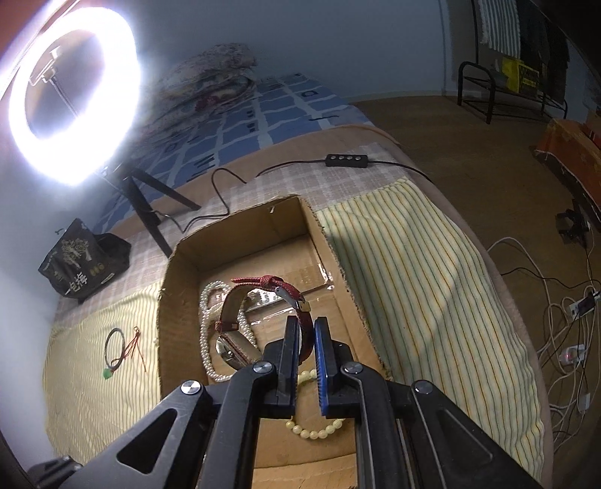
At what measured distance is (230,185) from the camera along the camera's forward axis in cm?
40.5

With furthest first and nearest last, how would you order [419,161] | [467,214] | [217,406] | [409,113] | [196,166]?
[409,113] > [419,161] > [467,214] > [196,166] > [217,406]

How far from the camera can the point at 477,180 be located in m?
0.71

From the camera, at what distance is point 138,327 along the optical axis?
27.4cm

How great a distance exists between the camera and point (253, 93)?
84.3 cm

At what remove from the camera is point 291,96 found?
741 mm

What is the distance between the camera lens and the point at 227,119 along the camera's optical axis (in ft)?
2.45

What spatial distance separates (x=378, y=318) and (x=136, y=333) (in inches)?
13.10

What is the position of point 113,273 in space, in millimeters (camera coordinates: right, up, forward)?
(-382, -24, 351)

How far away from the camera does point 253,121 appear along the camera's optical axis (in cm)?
64.7

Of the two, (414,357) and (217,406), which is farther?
(414,357)

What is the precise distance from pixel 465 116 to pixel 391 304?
1.62 metres

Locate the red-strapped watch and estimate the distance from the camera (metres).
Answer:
[262,301], 0.244 metres

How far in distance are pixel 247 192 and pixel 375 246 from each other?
9.41 inches

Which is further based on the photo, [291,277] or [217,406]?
[291,277]

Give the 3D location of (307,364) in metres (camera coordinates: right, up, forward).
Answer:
(0.004, -0.094, 0.198)

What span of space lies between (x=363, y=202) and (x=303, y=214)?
0.297 ft

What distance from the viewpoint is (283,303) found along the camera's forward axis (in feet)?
0.78
